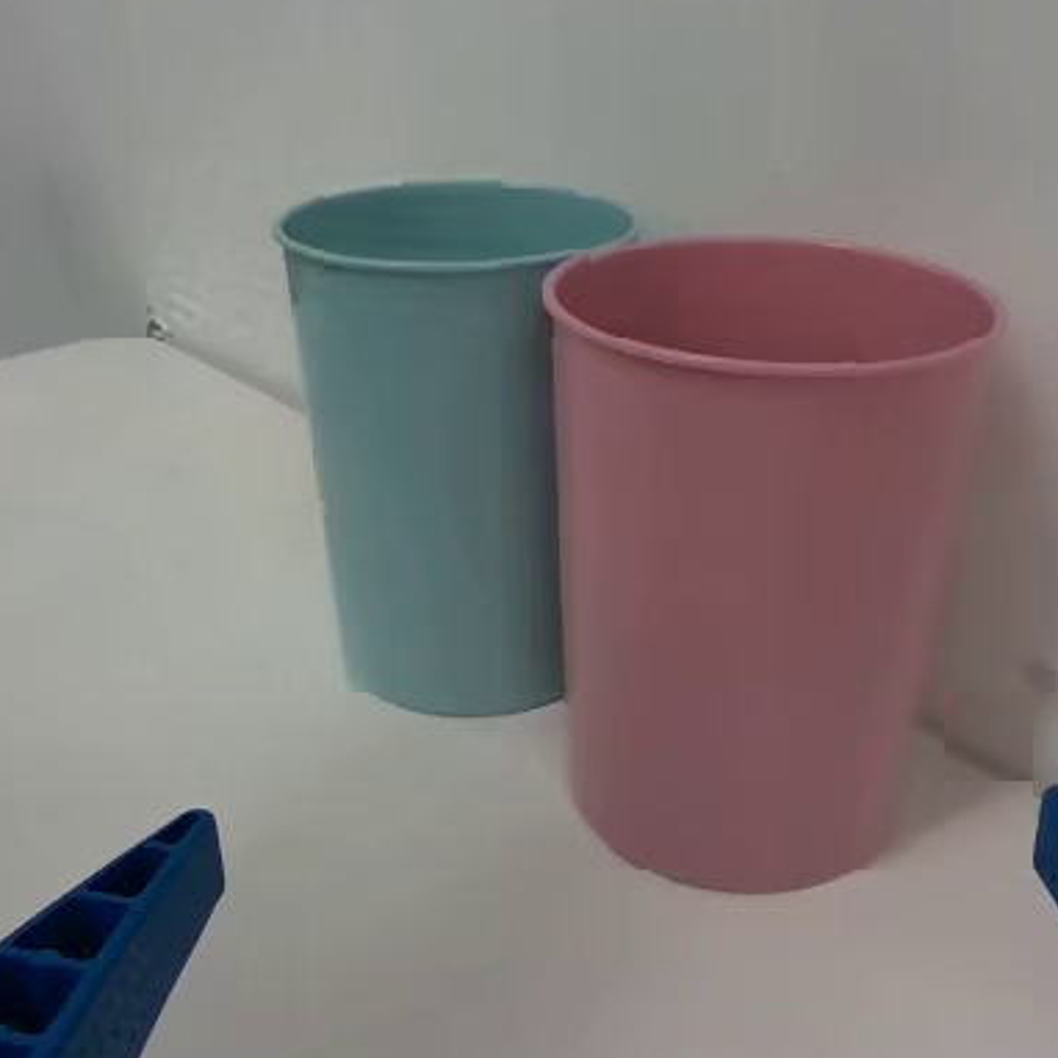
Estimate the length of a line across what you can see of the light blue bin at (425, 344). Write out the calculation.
Actual size ~ 26.3 cm
Opposite edges: (454, 184), (454, 713)
Size in the image = 713 - 184 = 529 px
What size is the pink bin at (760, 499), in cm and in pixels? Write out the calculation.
Actual size ~ 26.3 cm
Opposite edges: (772, 239), (772, 890)
Size in the image = 890 - 239 = 651 px
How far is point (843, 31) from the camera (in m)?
0.435
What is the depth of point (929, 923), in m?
0.413
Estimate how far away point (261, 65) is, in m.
0.729
